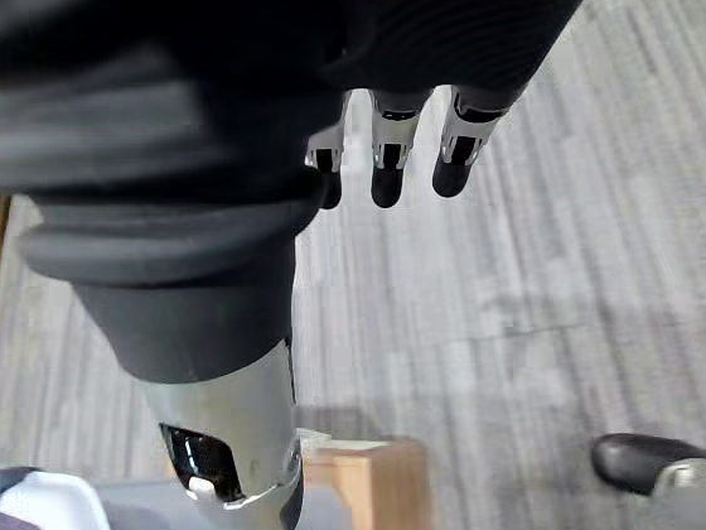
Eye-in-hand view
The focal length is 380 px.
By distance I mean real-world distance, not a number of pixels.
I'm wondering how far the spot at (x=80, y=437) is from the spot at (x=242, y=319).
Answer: about 138.6 cm
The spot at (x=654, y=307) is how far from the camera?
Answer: about 49.8 cm
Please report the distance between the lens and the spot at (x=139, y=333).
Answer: about 6.3 cm
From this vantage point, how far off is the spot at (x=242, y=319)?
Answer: about 6.7 cm
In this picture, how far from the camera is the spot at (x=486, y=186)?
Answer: about 65.8 cm
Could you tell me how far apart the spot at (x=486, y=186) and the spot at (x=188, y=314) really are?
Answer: about 66.2 cm
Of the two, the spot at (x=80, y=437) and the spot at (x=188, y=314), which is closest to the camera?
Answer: the spot at (x=188, y=314)
